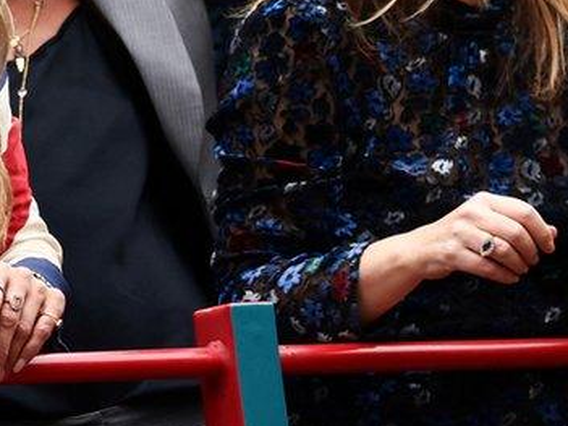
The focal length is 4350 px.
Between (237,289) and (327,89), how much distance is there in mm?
286

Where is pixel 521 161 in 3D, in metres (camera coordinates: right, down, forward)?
(0.30, -0.07, 5.58)

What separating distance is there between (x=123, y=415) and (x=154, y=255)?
30 cm

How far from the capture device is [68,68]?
7.05 meters

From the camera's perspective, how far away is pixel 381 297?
5.21 meters

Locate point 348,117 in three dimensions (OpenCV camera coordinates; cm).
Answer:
(8, -12, 551)

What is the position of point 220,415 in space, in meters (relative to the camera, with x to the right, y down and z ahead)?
(-0.07, 0.24, 5.15)

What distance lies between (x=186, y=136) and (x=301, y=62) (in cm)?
144

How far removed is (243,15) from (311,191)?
1.48 ft

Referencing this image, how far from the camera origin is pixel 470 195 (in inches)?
216

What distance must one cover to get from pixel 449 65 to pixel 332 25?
18cm

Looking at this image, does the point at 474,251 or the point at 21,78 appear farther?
the point at 21,78

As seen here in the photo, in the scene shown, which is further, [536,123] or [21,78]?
[21,78]

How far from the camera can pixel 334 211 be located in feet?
18.1

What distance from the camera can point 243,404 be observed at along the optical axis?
16.4 feet

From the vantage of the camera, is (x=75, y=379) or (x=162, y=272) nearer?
(x=75, y=379)

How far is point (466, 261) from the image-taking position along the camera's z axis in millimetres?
4976

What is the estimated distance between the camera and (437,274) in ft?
16.7

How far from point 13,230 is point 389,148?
1.87ft

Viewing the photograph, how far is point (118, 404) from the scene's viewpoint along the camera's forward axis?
673 cm

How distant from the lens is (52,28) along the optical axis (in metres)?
7.13
